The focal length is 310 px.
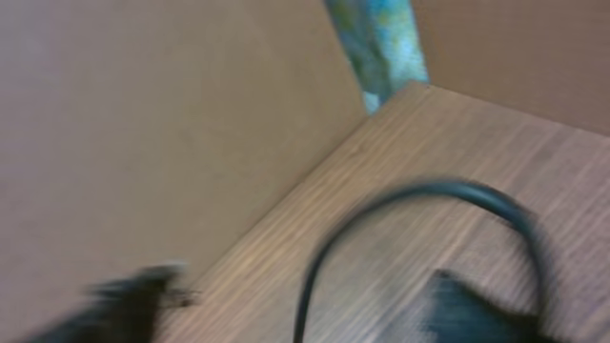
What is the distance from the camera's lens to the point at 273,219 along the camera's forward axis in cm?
34.3

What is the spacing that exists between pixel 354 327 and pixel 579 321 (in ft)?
0.462

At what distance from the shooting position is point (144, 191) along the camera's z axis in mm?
262

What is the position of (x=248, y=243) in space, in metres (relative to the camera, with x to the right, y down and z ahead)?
(-0.059, 0.080, 0.337)

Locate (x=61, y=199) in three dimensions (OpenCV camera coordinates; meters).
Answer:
(-0.181, 0.022, 0.230)

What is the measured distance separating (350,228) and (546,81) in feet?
0.655

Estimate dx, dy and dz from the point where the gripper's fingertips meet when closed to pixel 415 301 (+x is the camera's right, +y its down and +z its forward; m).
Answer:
(0.084, 0.064, 0.135)

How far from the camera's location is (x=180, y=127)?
0.843 ft

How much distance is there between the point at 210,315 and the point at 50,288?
136 mm

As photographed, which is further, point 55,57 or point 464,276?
point 464,276

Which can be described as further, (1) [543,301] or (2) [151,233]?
(2) [151,233]

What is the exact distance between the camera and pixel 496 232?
233mm

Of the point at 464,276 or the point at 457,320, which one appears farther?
the point at 464,276

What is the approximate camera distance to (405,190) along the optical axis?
0.290 m

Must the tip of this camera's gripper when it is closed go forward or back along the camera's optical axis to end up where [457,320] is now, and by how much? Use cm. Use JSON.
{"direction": "back", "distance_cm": 2.0}

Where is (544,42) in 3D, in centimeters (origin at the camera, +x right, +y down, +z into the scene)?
(17.5, -9.2, 22.1)

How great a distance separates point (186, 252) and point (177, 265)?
17 millimetres

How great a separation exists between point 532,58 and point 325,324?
10.43 inches

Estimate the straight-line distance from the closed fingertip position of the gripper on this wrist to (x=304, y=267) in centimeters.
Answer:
20.3

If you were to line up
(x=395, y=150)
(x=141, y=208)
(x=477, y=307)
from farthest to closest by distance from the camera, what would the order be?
(x=395, y=150) → (x=141, y=208) → (x=477, y=307)

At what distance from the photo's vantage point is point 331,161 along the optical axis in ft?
1.169

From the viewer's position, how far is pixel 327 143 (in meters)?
0.357

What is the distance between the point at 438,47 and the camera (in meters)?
0.301

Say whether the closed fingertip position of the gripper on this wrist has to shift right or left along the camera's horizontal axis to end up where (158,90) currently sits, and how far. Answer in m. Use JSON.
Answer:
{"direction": "left", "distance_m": 0.110}

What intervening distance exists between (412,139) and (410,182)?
54 millimetres

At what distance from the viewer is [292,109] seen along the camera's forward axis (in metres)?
0.312

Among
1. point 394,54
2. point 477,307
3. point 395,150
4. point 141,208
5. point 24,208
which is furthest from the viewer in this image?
point 394,54
